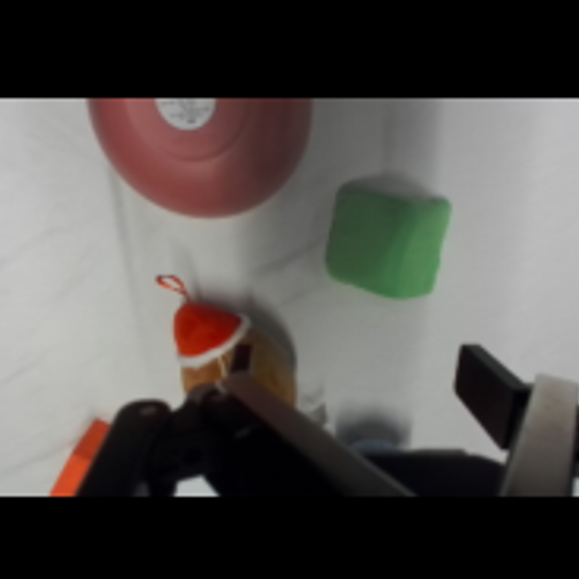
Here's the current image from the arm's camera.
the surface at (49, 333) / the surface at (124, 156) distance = 0.194 metres.
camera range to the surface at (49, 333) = 0.353 metres.
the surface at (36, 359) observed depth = 0.359 metres.
